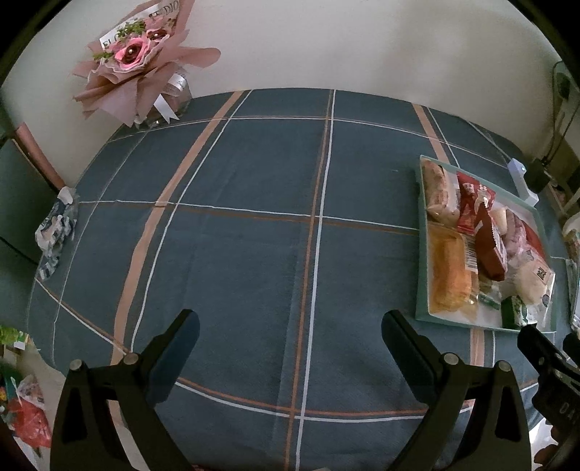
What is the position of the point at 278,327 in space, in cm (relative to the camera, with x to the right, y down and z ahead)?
(-1.1, 7.7, 20.8)

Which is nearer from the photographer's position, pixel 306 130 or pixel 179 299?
pixel 179 299

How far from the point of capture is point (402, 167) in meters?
0.293

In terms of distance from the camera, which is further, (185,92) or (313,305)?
(185,92)

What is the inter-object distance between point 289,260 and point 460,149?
0.416 metres

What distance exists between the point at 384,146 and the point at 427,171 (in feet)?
0.343

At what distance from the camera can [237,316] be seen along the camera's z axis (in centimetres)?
21.5

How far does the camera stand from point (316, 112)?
37.4cm

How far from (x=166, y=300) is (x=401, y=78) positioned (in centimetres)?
62.5

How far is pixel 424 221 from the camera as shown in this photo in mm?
218

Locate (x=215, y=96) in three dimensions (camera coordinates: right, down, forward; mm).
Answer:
(-191, -396, 456)

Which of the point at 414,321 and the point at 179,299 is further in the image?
the point at 179,299

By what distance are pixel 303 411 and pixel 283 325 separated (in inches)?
3.51

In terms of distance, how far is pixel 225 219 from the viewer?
0.270 metres

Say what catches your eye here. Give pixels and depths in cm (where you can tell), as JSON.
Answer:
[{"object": "tray", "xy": [421, 232], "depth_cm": 23.4}, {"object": "pink flower bouquet", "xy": [140, 69]}, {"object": "crumpled wrapper", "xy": [56, 232]}]

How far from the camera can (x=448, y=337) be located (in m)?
0.183

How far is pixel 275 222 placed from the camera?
0.262 m

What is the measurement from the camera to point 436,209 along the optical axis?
8.30 inches
